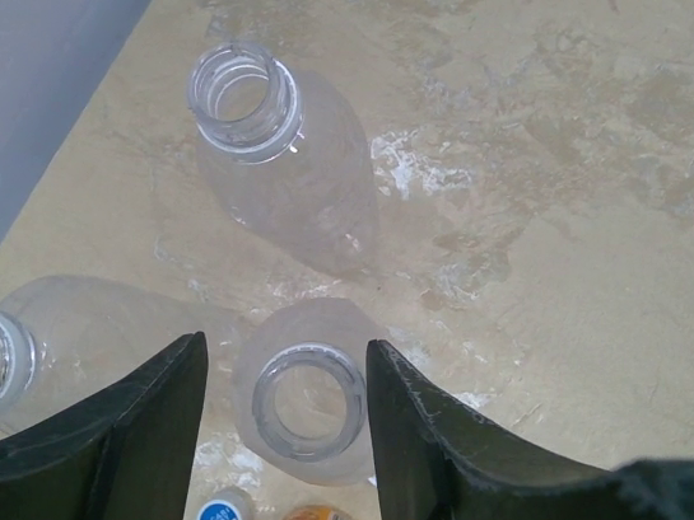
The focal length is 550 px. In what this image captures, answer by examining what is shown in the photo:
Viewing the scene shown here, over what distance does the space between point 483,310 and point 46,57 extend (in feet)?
1.10

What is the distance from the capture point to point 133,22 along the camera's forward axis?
41.0 centimetres

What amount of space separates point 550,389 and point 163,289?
0.25 m

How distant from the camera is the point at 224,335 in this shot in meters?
0.35

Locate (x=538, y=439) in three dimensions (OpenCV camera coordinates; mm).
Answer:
(110, 104, 325)

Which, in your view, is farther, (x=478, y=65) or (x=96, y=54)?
(x=96, y=54)

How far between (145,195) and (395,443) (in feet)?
1.06

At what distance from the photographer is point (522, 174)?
34.6cm

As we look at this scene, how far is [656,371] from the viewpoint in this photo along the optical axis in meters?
0.32

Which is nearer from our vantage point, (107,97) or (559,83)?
(559,83)

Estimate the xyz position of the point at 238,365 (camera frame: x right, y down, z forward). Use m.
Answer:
(-0.069, 0.067, 0.345)

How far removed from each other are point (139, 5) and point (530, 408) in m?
0.40

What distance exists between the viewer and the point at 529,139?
349mm

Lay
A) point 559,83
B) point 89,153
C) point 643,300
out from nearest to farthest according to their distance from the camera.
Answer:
1. point 643,300
2. point 559,83
3. point 89,153

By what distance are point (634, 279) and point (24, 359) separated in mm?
317

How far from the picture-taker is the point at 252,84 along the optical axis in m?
0.15

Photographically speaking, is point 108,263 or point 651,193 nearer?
point 651,193

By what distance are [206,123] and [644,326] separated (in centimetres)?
28.6

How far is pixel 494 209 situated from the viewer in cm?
34.5

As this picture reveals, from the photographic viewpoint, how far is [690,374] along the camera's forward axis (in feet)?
1.06

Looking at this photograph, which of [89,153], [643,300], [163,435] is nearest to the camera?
[163,435]

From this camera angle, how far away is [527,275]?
1.109 ft

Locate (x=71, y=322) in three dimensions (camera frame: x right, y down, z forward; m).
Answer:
(-0.188, 0.042, 0.362)
